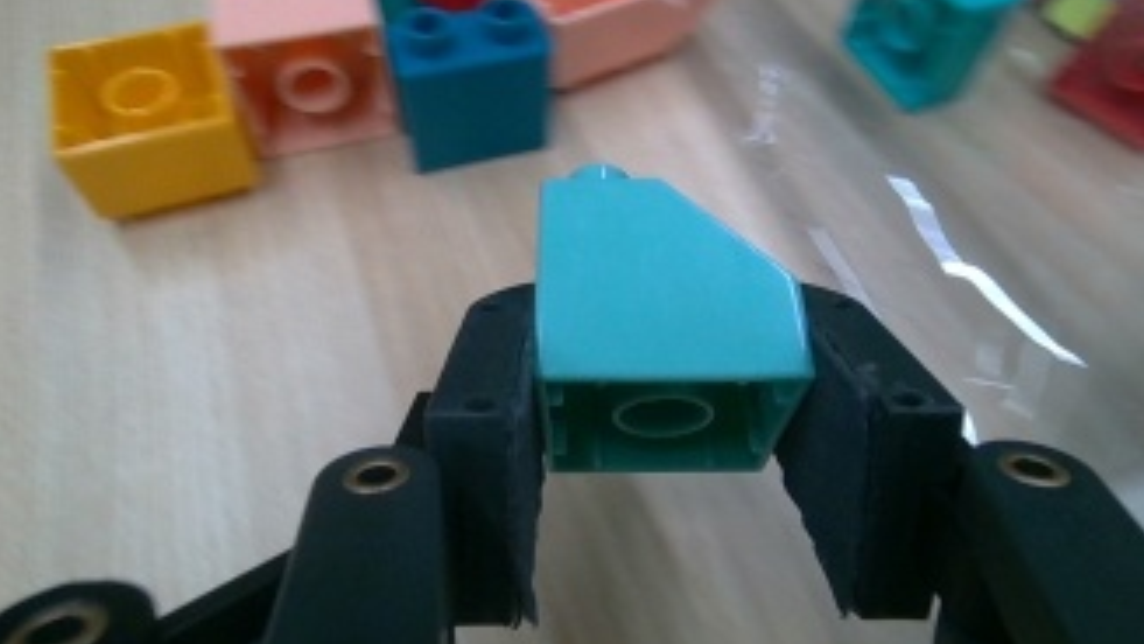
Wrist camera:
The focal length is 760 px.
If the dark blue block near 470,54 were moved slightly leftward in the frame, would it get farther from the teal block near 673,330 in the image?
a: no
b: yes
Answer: b
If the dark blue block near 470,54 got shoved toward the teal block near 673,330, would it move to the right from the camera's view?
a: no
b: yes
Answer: b
